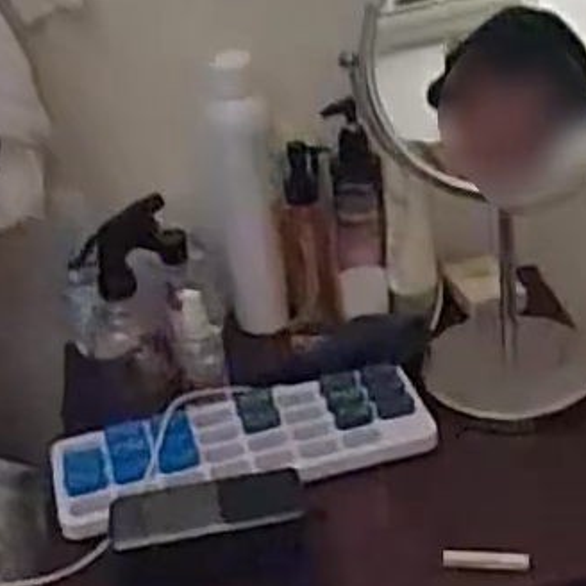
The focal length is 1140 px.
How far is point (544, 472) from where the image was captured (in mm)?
831

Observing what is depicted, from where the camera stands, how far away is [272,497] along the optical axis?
0.769m

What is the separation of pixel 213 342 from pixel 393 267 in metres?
0.181

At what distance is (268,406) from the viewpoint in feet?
2.983

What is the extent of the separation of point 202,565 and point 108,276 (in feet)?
0.993

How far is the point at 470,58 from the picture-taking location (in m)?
1.594

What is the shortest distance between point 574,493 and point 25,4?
57.4 cm

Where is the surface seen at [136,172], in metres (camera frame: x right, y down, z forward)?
(-0.134, -0.103, 1.004)

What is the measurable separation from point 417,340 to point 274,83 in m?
0.246

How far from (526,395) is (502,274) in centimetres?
13.3

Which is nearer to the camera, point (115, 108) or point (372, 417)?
point (372, 417)

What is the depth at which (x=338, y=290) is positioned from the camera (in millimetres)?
1007

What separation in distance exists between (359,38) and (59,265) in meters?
0.321

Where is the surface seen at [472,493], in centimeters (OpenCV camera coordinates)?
(13.3, 14.9, 82.8)

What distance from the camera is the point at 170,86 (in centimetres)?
92.4

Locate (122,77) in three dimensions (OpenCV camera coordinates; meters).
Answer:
(-0.137, -0.173, 0.944)

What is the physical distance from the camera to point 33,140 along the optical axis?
2.873 ft

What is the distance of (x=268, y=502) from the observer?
0.767 meters

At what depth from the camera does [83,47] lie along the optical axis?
0.940 meters

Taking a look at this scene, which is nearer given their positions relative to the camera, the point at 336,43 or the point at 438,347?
the point at 336,43
